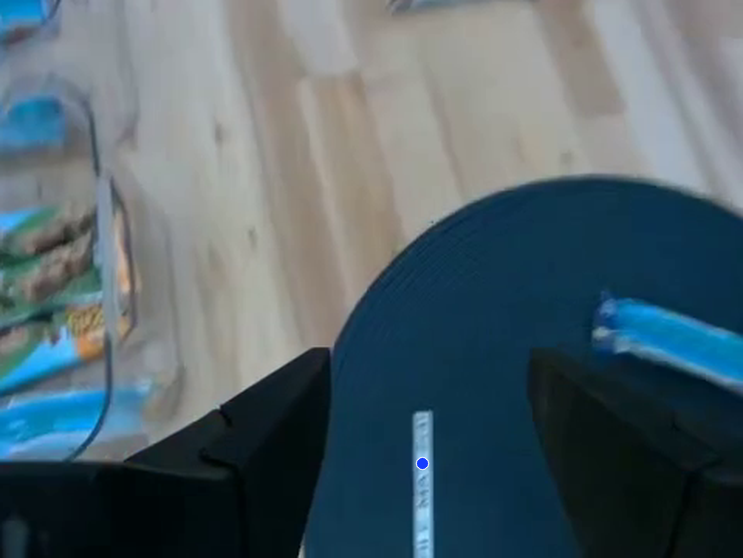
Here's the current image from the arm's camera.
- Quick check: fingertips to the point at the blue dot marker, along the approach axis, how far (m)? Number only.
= 0.139
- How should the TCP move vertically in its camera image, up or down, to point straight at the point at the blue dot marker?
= down
